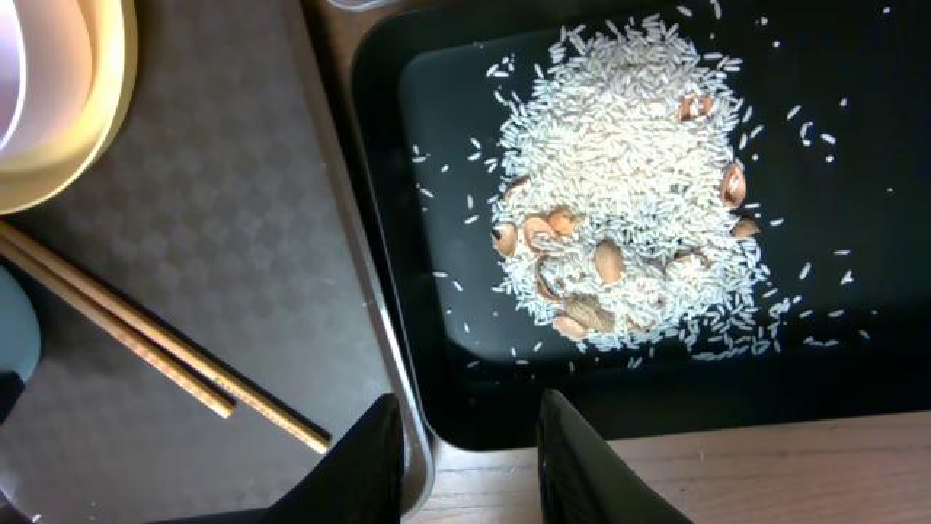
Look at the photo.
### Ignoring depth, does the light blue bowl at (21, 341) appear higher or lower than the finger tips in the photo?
Higher.

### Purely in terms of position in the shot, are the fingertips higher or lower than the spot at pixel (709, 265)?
Lower.

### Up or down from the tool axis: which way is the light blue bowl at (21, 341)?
Down.

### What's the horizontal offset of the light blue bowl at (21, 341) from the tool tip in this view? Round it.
9 inches left.

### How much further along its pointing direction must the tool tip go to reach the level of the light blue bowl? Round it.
Around 5 inches.

